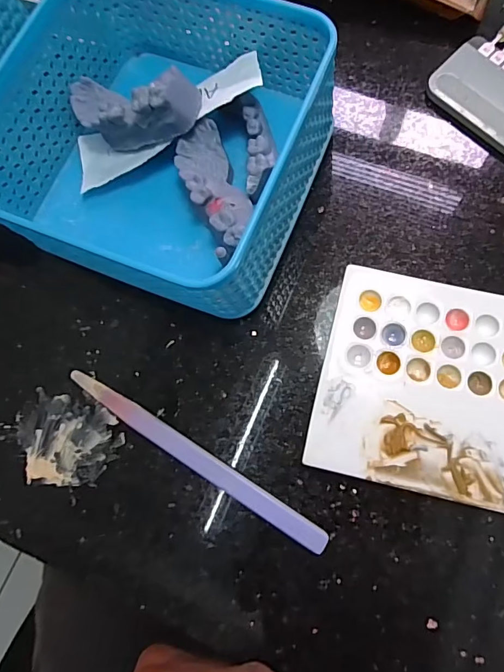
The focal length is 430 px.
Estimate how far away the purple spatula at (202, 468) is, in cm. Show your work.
Edge pixels: (71, 371), (325, 546)
True span ≈ 14.0 cm
Span in pixels = √((325 - 71)² + (546 - 371)²) = 308 px
Distance from the camera = focal length · true span / span in pixels = 430 · 14.0 / 308 = 19.5 cm
